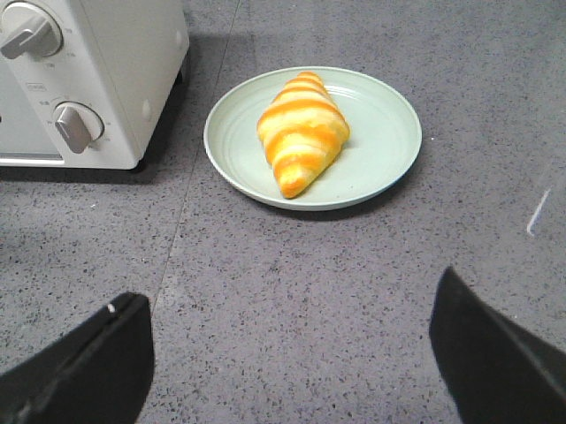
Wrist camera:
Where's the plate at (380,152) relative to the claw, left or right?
right
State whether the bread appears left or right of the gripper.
right
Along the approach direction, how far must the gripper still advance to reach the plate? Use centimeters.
30 cm
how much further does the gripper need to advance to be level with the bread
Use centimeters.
27 cm
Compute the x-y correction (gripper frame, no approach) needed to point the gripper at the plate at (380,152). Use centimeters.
right by 9 cm / down by 3 cm
